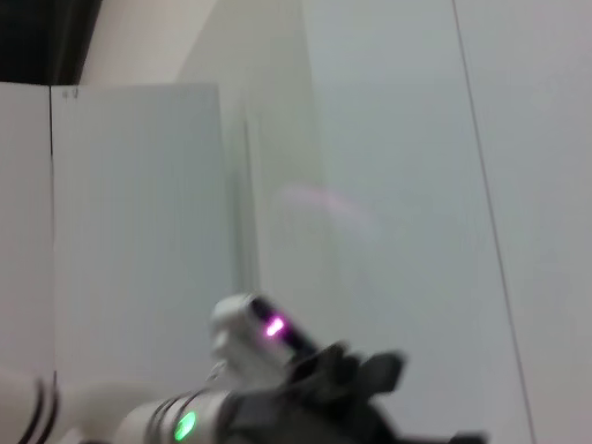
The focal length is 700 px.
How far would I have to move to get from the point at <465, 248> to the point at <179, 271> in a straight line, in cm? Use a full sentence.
The distance separating the point at <465, 248> and the point at <179, 271> is roughly 77.8 centimeters.

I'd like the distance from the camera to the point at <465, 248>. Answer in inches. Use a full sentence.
The z-distance from the camera to the point at <465, 248> is 33.0 inches.

